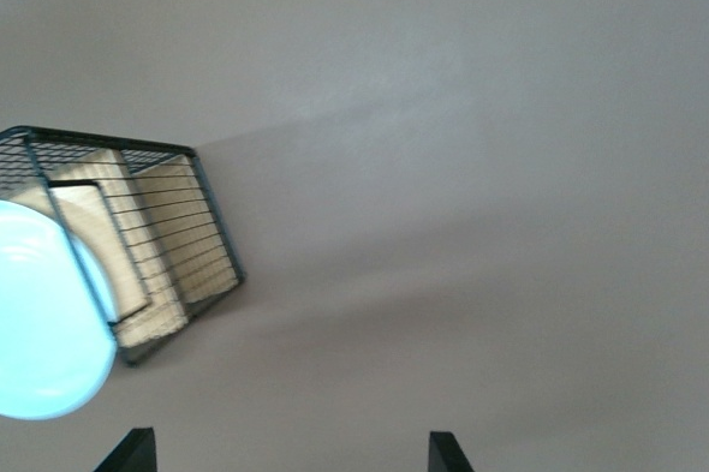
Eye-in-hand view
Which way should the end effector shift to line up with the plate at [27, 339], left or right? left
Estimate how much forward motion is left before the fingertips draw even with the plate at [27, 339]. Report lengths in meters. 0.209
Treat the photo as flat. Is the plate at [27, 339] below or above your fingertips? above
